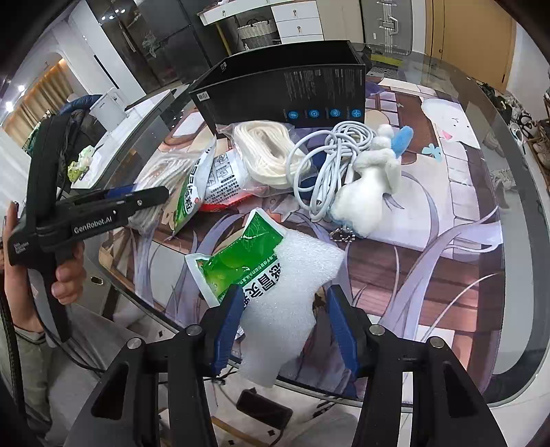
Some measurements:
Q1. For my depth test, please say which of the white plush toy at pixel <367, 196> and the spot at <106, 237> is the farther object.
A1. spot at <106, 237>

Q2. Which is nearer to the camera, would you say: the spot at <435, 282> or the spot at <237, 60>?
A2. spot at <435, 282>

Q3. What depth does the camera see the spot at <240, 344> at? Answer in m. Leave out the unit.
A3. 0.128

Q4. From where the camera sits, does the spot at <313, 176> lie nearer than the spot at <212, 347>?
A4. No

Q5. How far is the spot at <341, 188> from me, looking through this camera? Answer in m. Leave out the unit.
A5. 0.136

Q6. Judging from the image, how far is the white plush toy at pixel <367, 196> from the spot at <237, 60>? Answer in m. Leave out the unit.
A6. 0.240

